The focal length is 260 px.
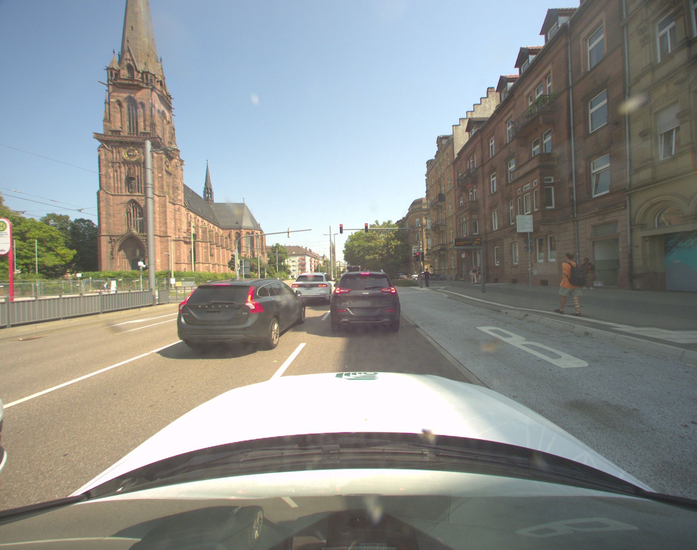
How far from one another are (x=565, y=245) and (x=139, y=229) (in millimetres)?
74223

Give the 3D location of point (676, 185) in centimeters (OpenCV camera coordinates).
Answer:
(1347, -362, 1086)

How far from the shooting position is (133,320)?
10896mm

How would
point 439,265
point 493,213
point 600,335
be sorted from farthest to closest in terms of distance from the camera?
point 439,265
point 493,213
point 600,335

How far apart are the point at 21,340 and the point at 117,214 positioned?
65552 millimetres

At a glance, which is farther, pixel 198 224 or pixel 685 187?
pixel 198 224

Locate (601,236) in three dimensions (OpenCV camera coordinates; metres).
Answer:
(13.57, -1.98, 14.23)

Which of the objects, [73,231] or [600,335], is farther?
[73,231]

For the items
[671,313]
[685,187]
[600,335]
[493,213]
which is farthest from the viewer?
[493,213]

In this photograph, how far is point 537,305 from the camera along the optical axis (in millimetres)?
9808

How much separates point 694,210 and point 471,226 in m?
17.7

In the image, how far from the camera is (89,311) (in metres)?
10.6

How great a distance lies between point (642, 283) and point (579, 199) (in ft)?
19.3

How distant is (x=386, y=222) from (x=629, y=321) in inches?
2525

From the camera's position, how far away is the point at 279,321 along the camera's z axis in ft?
19.4

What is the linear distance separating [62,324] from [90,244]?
82.7m

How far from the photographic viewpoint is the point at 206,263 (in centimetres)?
6935

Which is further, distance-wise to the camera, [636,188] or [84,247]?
[84,247]

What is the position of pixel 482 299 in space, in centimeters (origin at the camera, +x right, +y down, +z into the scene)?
(613, 122, 1240)

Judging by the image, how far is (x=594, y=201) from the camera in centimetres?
1461

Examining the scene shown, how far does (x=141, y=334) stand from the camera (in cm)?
753

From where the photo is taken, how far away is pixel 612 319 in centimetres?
631

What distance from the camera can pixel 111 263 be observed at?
181 ft
